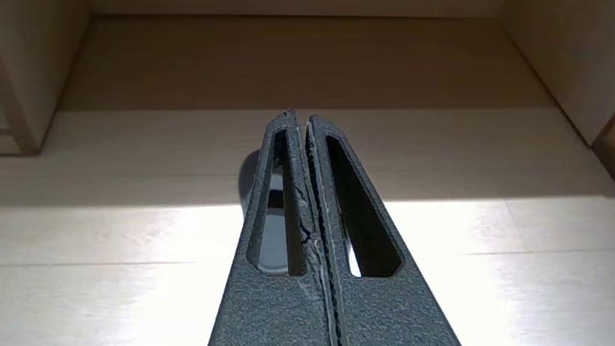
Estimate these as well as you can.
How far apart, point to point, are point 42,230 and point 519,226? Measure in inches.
about 34.2 in
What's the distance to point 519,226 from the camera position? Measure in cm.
about 93.1 cm
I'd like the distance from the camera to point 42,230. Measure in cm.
about 81.4 cm
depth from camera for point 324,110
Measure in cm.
about 101.6 cm
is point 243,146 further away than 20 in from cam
yes
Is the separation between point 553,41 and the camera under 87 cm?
no
